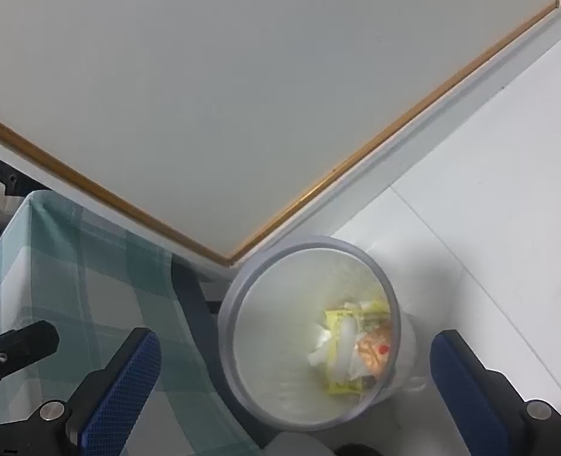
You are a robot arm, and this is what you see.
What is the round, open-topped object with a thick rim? A waste bin
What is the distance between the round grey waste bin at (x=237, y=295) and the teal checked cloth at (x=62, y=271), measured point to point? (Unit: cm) Around 19.9cm.
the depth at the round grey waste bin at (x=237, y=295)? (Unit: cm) Around 41.3cm.
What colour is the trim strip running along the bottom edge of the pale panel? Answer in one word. Brown
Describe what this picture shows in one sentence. A gripper is held above a round bin with some rubbish in it, standing on a white floor by the corner of a pale panel, with a checked cloth on the left.
